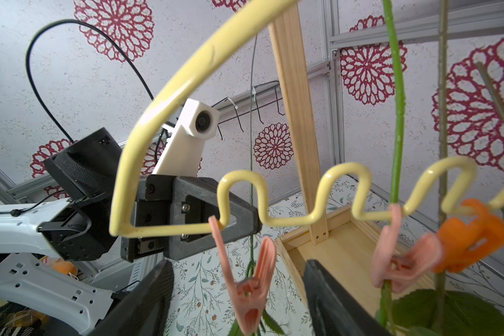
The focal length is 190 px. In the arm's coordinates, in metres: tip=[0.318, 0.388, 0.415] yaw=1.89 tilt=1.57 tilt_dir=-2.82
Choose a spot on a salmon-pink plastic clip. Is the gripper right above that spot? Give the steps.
Salmon-pink plastic clip: at (249, 306)
Spot straight below the gripper: (239, 271)
Offset right in the picture ≈ -0.004 m
Offset up in the picture ≈ 0.001 m
Picture right, in the arm's axes = (cos(yaw), sin(yaw)) = (cos(1.89), sin(1.89)) = (-0.314, 0.949)
Picture up, in the arm's axes = (-sin(yaw), cos(yaw)) = (-0.949, -0.314)
Move = offset right × picture right + offset up × picture up = -0.004 × (-0.314, 0.949) + 0.001 × (-0.949, -0.314) = (0.000, -0.004) m
Target = tip + move = (0.318, 0.388) + (0.000, -0.004) = (0.318, 0.384) m
Distance to move = √(0.000² + (-0.004)²) = 0.004 m
Lined up (within 0.02 m)? 0.004 < 0.02, so yes
